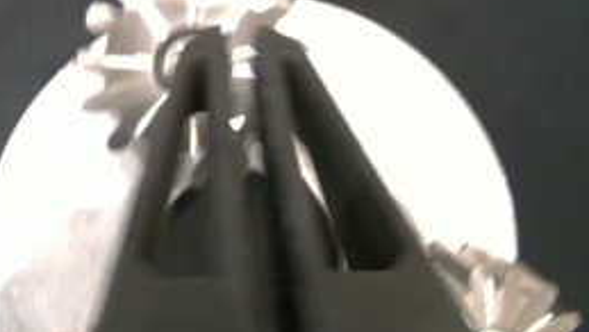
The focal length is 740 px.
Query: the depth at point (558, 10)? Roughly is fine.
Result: 21 centimetres
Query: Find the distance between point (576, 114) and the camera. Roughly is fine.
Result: 21 centimetres
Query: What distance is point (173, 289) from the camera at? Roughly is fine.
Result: 8 centimetres
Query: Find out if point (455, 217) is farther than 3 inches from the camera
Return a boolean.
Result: true
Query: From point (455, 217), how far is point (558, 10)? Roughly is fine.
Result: 6 centimetres
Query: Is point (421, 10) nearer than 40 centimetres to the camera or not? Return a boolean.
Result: true
